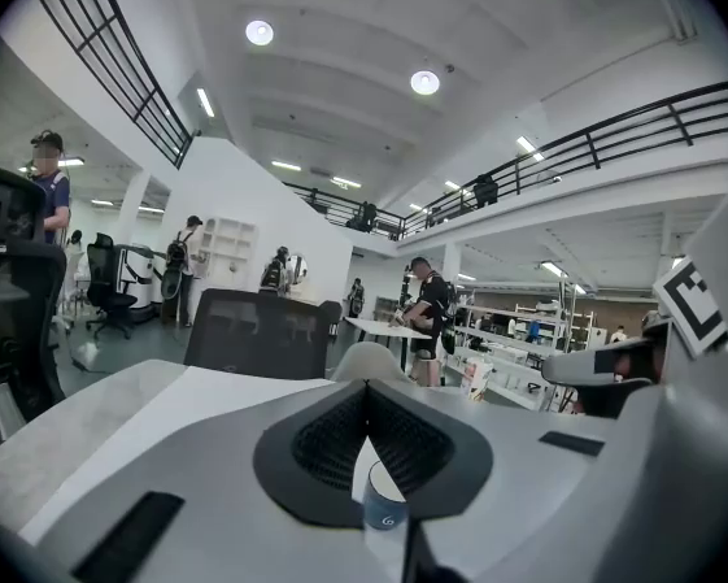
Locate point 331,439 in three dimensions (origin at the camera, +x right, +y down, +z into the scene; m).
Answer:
(-0.014, 0.064, 0.073)

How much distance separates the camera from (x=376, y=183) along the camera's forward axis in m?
5.960

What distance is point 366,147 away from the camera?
4.829 meters

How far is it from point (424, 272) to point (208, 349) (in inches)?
86.16

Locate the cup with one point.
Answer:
[383,508]

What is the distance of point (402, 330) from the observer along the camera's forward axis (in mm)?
1904

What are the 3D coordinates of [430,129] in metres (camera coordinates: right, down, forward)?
(1.674, -4.116, 3.951)

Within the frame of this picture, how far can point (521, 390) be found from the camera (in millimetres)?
2657

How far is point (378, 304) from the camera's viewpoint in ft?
18.460

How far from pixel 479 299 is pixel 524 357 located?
4.737 ft

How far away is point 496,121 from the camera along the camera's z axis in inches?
103.42

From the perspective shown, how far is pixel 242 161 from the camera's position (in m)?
2.814

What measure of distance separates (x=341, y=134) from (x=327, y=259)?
12.415 ft

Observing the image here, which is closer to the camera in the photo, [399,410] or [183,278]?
[399,410]

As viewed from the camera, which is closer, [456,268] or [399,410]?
[399,410]

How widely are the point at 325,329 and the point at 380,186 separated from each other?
6494 millimetres

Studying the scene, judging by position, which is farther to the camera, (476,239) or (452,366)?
(452,366)

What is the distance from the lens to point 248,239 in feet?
9.713
